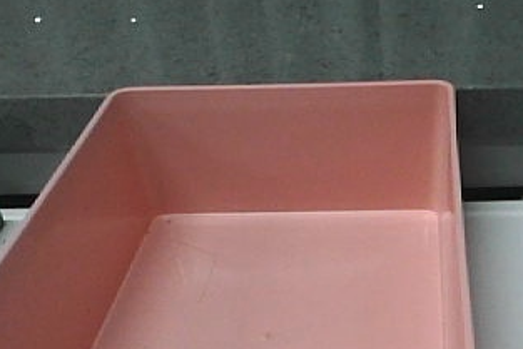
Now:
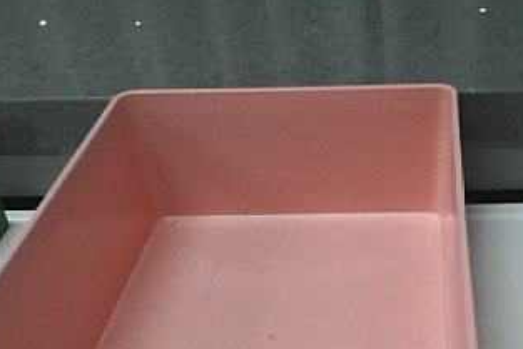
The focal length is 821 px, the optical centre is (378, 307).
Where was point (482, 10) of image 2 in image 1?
[479, 6]
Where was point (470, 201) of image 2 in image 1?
[467, 198]
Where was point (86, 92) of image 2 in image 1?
[81, 89]
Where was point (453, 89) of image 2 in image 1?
[450, 85]
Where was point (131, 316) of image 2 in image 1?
[126, 315]
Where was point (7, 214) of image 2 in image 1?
[2, 212]
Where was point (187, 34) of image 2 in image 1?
[183, 31]
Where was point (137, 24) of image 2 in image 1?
[133, 20]
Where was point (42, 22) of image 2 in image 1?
[37, 19]
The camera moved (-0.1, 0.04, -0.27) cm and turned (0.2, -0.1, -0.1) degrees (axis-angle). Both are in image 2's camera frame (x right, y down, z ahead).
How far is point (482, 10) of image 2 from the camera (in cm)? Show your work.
In image 1: (479, 6)
Lens distortion: small
Corrected for the turn = (479, 6) rotated by (-0.2, 0.1, 0.1) degrees = (481, 9)
Parallax in x = 481 - 482 = -1 px, too small to triangulate
Depth by eye ≈ 70.8 cm
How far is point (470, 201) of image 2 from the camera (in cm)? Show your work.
In image 1: (467, 198)
Lens distortion: small
Corrected for the turn = (467, 198) rotated by (-0.2, 0.1, 0.1) degrees = (469, 201)
Parallax in x = 469 - 470 = -1 px, too small to triangulate
Depth by eye ≈ 66.1 cm
